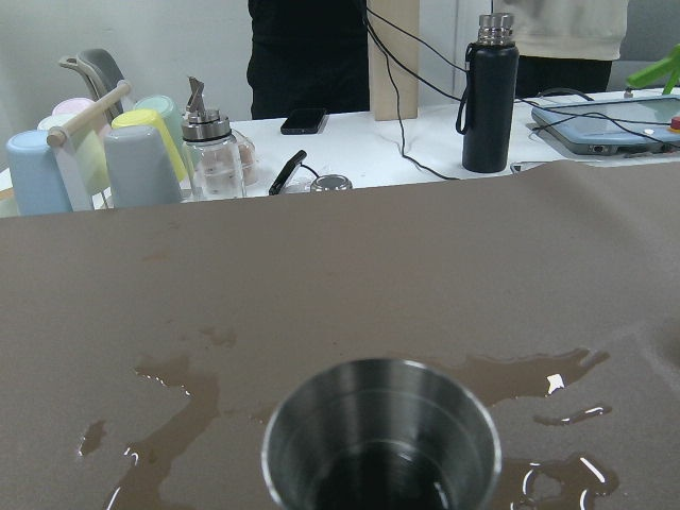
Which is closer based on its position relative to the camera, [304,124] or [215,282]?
[215,282]

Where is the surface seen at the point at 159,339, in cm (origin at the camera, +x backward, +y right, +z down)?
(-31.6, -11.5, 5.2)

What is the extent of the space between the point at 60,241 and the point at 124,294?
128mm

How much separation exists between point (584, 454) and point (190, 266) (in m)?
0.296

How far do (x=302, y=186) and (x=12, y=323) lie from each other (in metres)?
0.485

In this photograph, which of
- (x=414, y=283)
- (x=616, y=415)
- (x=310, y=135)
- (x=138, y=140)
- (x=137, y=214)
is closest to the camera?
(x=616, y=415)

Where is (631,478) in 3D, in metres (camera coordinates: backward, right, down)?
(-0.214, 0.127, 0.096)

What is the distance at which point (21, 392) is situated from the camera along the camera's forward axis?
0.281 m

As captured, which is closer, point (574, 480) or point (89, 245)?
point (574, 480)

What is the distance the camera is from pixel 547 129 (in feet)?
2.992

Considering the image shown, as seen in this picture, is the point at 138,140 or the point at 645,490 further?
the point at 138,140

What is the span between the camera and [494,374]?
27.2 cm

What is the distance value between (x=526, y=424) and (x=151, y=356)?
8.52 inches

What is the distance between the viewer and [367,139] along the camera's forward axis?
0.965 metres

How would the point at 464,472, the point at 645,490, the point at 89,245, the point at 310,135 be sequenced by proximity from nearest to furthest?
the point at 464,472
the point at 645,490
the point at 89,245
the point at 310,135

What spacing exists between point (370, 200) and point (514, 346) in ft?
0.748

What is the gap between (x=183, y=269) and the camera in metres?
0.387

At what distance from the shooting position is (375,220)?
439 mm

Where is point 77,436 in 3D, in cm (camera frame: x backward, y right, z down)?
(-25.2, -13.5, 9.1)

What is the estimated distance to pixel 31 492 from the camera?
22.5 centimetres

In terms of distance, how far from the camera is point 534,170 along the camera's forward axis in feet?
1.641

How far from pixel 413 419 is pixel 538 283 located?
0.826 ft

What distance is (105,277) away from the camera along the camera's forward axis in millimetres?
383
